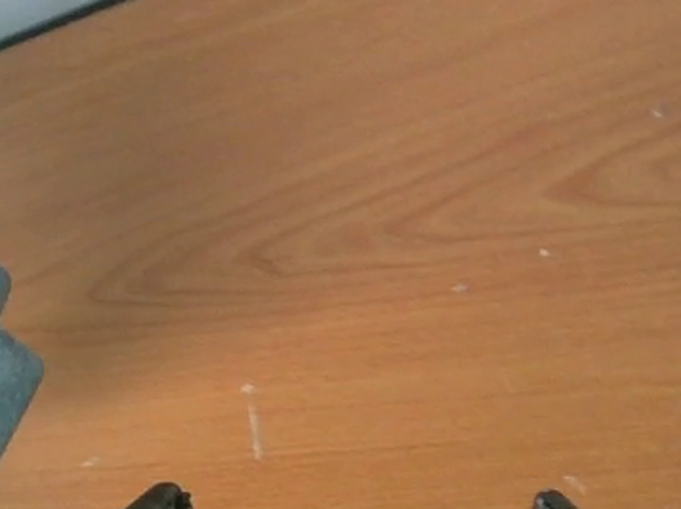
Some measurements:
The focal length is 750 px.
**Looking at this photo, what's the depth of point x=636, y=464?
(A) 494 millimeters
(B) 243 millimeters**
(B) 243 millimeters

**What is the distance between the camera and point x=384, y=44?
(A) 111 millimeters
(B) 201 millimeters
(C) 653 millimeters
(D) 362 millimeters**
(D) 362 millimeters

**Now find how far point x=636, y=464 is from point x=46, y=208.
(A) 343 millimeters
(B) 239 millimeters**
(A) 343 millimeters

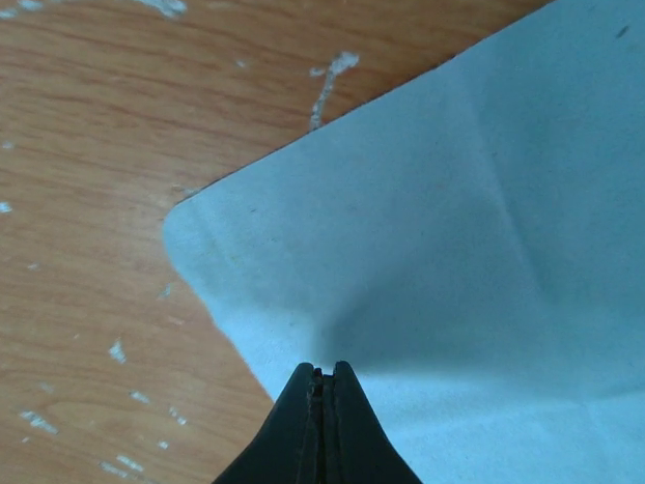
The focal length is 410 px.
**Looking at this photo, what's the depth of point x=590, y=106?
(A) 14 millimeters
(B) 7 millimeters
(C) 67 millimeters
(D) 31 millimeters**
(C) 67 millimeters

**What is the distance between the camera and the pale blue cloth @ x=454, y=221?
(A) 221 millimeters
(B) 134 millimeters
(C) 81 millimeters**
(C) 81 millimeters

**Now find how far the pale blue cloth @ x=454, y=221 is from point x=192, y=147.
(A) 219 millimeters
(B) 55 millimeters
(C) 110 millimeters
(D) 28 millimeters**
(B) 55 millimeters

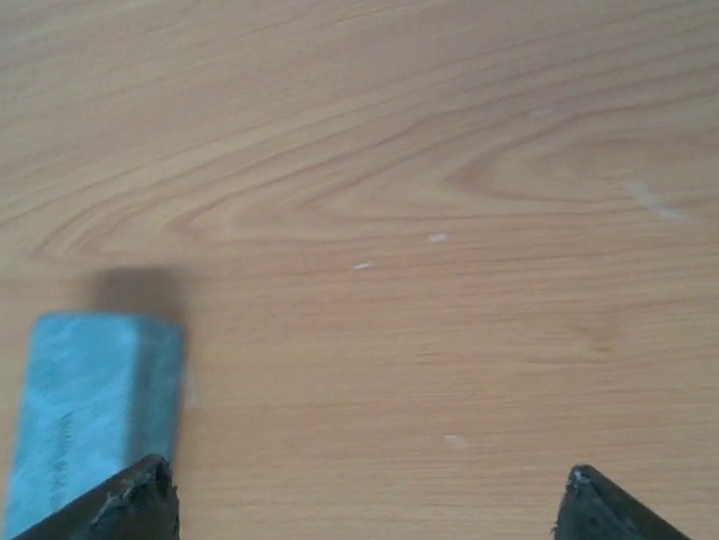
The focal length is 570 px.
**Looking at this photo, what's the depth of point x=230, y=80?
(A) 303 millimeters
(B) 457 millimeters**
(A) 303 millimeters

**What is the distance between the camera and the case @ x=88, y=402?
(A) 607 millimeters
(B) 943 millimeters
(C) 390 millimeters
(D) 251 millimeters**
(D) 251 millimeters

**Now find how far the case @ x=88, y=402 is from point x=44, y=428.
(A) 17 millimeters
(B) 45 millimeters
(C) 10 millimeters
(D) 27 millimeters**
(D) 27 millimeters

